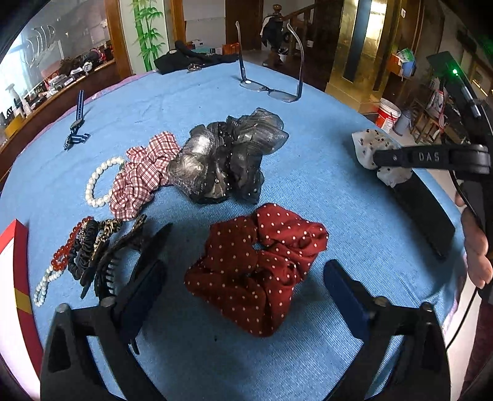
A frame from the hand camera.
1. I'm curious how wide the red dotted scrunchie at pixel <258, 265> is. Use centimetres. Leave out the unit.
6.4
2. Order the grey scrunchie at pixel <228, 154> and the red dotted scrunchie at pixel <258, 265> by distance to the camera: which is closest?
red dotted scrunchie
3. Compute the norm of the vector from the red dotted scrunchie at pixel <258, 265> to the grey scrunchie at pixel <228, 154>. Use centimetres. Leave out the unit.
8.3
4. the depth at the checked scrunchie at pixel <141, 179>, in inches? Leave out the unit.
6.1
